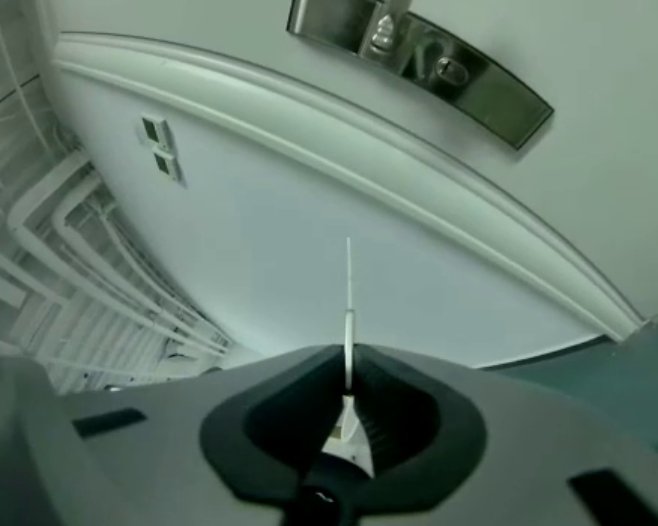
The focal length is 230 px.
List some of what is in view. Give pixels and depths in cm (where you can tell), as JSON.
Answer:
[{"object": "lock", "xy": [418, 41], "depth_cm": 15.8}, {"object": "key", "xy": [349, 316]}]

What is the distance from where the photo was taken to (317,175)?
1.246 feet

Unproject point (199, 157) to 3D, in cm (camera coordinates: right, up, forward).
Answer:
(-30.6, 23.6, 45.7)

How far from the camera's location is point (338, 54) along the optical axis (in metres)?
0.206

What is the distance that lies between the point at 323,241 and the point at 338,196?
0.158 metres

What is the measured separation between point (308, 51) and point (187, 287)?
91.22 inches

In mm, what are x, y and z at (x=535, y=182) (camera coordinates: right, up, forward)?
(290, 107, 233)

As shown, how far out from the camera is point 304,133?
30.3 centimetres

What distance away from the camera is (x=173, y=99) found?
31.2 cm

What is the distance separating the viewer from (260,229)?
0.608 metres

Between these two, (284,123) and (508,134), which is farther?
(284,123)

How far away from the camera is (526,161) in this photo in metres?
0.217

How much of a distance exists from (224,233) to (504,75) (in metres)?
0.793

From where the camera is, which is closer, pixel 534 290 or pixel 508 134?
pixel 508 134

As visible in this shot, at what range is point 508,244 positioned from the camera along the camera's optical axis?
323mm

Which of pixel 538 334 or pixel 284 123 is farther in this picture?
pixel 538 334

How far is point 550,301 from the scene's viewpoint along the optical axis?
1.301 ft

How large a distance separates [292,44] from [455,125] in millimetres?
235
